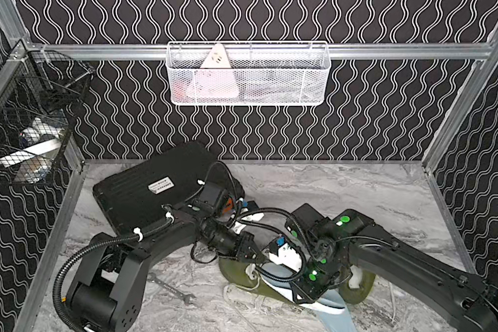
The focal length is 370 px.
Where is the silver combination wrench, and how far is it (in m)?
(189, 298), 0.931 m
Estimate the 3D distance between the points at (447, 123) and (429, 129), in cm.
5.9
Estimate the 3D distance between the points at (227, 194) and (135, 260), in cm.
34.0
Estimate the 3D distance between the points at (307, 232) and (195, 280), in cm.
41.5
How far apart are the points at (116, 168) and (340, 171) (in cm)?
73.8
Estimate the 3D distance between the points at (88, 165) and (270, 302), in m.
0.759
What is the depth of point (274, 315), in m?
0.909
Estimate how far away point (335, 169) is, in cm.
121.8
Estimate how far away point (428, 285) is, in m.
0.492
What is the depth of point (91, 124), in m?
1.166
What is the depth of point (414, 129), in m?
1.170
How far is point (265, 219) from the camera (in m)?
0.875
